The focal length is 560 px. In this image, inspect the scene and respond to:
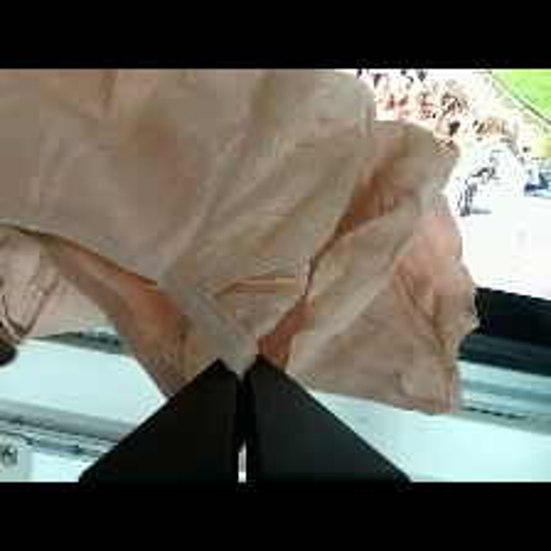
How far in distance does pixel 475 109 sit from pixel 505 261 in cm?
10.3

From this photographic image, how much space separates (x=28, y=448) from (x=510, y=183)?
423 millimetres

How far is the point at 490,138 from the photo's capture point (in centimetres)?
35.1

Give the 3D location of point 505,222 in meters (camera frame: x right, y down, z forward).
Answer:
(0.174, -0.054, 0.369)

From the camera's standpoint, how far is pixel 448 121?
349mm

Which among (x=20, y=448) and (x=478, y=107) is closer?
(x=478, y=107)

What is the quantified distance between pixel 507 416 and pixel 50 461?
1.226ft

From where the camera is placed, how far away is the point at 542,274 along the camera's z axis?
0.38 metres

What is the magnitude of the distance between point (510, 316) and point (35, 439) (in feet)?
1.27

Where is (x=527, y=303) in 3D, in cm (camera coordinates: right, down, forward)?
(20.0, -0.1, 39.2)

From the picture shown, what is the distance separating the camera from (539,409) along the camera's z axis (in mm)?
426

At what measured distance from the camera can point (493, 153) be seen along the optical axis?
1.160ft

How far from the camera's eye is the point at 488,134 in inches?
13.77

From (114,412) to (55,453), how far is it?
70mm

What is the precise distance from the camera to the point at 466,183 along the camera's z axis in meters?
0.36

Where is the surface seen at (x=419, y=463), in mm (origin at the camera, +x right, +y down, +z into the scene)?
(143, 126, 448)

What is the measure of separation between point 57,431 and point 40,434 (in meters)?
0.02

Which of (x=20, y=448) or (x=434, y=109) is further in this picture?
(x=20, y=448)

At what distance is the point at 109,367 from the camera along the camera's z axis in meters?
0.45

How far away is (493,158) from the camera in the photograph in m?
0.35

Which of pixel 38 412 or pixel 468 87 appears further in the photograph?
pixel 38 412
